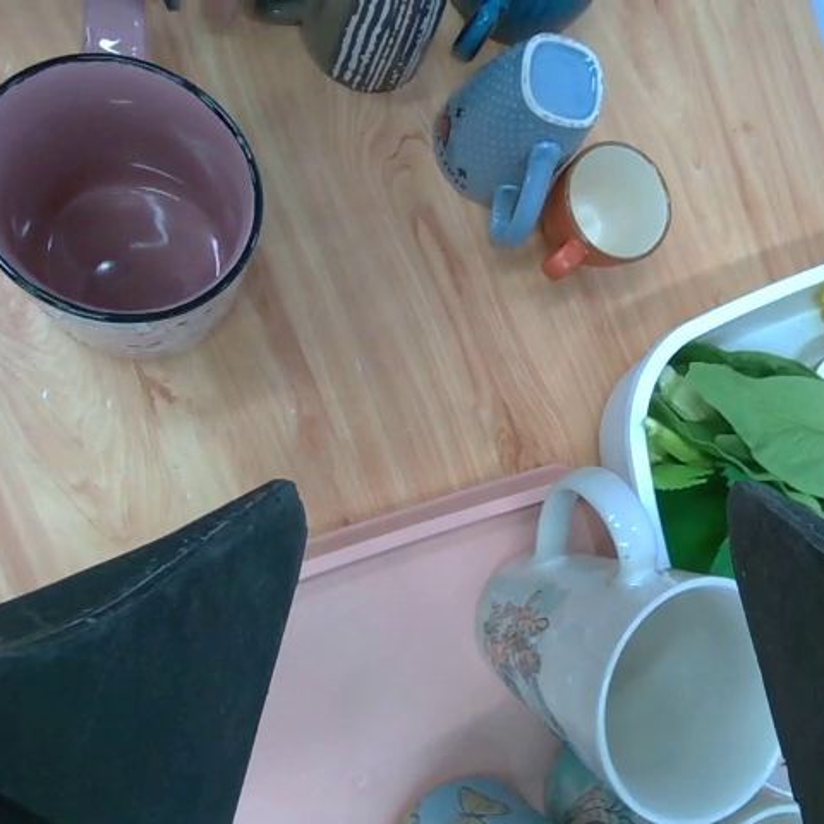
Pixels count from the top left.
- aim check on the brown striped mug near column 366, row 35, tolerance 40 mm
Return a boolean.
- false
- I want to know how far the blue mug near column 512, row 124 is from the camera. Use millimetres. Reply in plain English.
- The z-distance from the camera to the blue mug near column 512, row 124 is 345 mm.
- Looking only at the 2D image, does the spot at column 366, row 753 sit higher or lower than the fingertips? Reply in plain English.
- The spot at column 366, row 753 is lower in the 2D image.
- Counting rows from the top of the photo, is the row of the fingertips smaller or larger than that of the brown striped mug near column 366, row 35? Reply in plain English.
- The row number is larger for the fingertips.
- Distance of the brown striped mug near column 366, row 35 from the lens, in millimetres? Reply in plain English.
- The brown striped mug near column 366, row 35 is at a depth of 344 mm.
